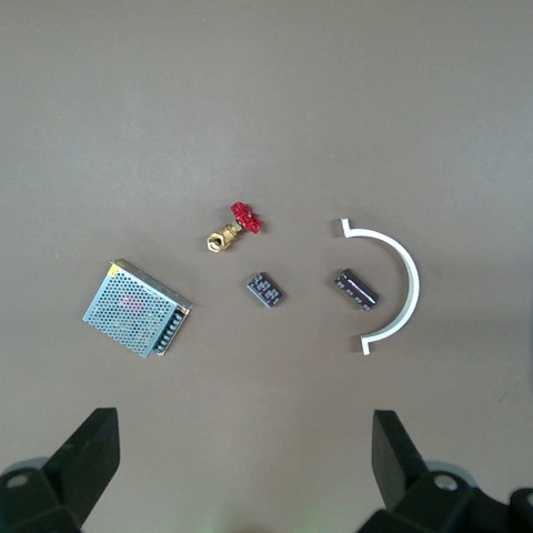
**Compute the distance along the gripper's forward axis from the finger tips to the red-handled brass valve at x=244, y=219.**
42.8 cm

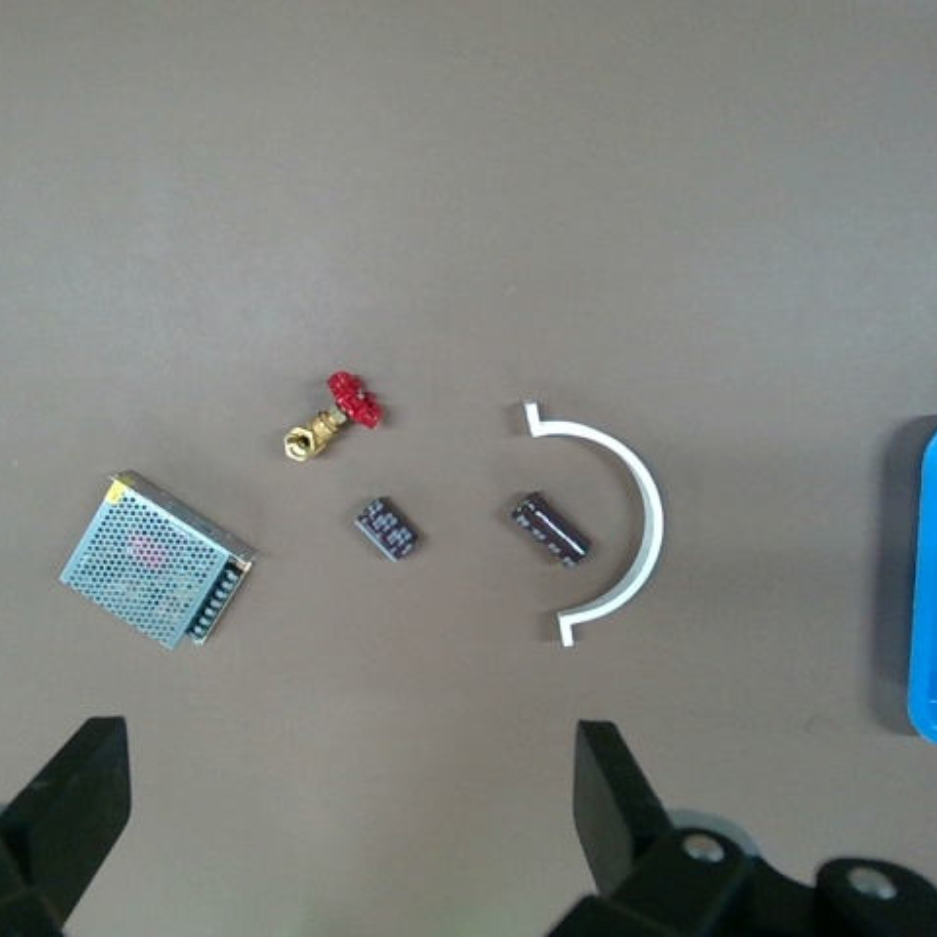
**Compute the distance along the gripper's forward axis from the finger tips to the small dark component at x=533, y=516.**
43.1 cm

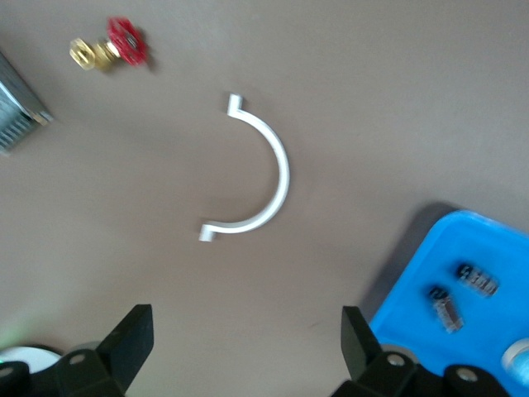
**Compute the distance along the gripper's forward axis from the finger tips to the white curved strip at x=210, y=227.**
27.1 cm

